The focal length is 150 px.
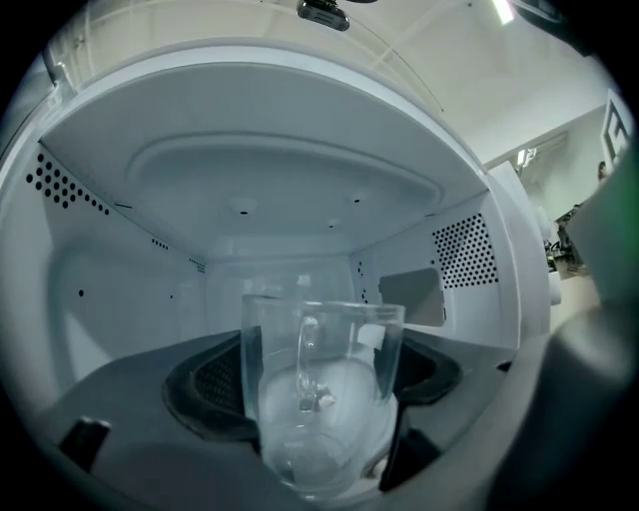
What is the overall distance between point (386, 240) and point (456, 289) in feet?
0.411

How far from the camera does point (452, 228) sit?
129 mm

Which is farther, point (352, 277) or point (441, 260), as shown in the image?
point (352, 277)

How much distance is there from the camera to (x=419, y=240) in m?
0.171

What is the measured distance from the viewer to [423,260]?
0.549 feet

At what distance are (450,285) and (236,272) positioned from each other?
0.310 metres

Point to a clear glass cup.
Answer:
(322, 379)

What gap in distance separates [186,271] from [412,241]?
1.028ft

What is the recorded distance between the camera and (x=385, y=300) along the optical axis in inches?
9.31

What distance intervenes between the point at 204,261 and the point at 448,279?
345 millimetres

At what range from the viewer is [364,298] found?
0.957 ft

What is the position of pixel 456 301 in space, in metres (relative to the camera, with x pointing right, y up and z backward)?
(0.147, -0.050, -0.126)

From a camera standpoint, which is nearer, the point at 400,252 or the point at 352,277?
the point at 400,252

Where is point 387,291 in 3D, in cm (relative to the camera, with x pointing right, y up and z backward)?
(11.2, -5.9, -23.1)

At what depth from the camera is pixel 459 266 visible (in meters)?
0.124

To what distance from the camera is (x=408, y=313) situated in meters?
0.190

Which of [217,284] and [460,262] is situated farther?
[217,284]

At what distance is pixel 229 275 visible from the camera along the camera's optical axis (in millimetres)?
236
